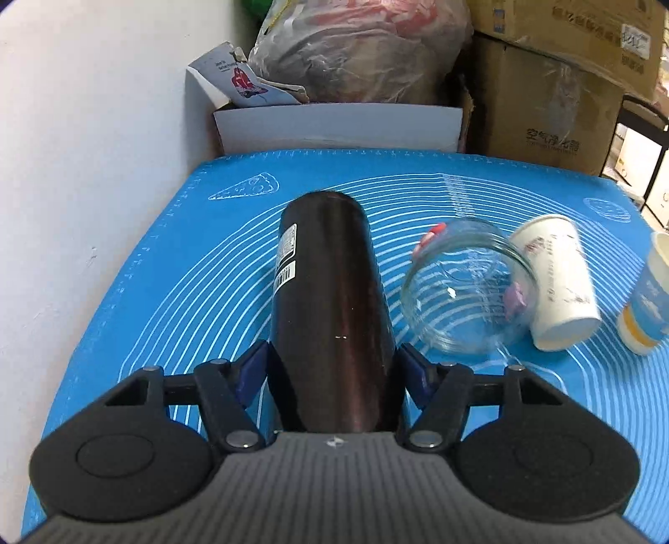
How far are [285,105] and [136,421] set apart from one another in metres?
0.415

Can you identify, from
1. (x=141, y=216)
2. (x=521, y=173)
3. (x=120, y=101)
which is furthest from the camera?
(x=521, y=173)

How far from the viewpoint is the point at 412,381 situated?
0.364ft

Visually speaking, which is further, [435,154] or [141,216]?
[435,154]

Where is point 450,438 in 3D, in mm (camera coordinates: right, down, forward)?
(25, 37, 59)

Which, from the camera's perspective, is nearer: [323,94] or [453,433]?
[453,433]

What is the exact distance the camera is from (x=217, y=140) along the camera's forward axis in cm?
45.2

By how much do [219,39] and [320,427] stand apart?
574 mm

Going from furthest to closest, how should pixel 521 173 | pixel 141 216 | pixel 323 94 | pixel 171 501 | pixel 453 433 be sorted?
pixel 323 94 → pixel 521 173 → pixel 141 216 → pixel 453 433 → pixel 171 501

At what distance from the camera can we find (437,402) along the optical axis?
0.074m

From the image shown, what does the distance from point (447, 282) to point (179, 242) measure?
25.5 centimetres

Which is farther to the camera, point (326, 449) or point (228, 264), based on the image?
point (228, 264)

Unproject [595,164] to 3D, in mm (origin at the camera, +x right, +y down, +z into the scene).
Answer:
(452, -189, 383)

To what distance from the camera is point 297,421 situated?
10.3cm

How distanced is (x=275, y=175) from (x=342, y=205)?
21.2 cm

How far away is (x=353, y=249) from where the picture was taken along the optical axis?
160 mm

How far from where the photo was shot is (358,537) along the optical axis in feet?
0.115

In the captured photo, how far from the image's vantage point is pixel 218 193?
13.64 inches

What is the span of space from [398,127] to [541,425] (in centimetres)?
39.2

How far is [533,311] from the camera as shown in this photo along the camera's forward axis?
0.533 ft

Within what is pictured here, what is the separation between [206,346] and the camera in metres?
0.205

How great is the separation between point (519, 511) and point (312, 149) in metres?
0.439

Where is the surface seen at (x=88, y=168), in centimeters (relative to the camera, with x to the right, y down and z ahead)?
(-24.1, -10.0, 21.7)
